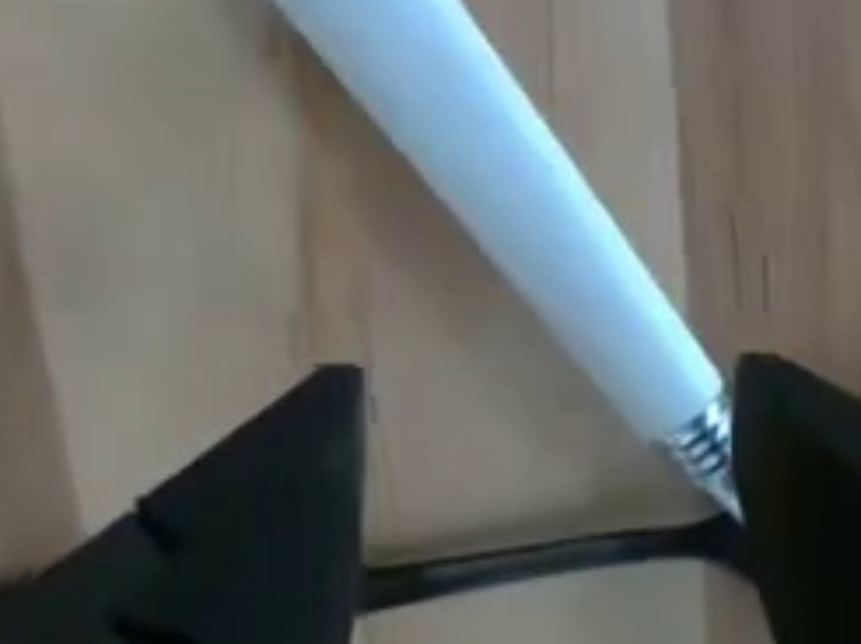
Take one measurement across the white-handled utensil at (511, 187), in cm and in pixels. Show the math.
Real size ≈ 1.6 cm
Edges: (466, 226), (563, 145)
Size in the image = sqrt((563 - 466)^2 + (226 - 145)^2) = 126 px
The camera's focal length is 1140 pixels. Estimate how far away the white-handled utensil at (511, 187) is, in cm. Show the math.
Distance from the camera = focal length * real size / size in the image = 1140 * 1.6 / 126 = 14.5 cm
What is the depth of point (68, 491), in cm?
15.7
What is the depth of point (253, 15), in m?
0.144
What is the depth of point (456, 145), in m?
0.143
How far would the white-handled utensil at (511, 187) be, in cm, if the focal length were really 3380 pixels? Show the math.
Distance from the camera = focal length * real size / size in the image = 3380 * 1.6 / 126 = 42.9 cm
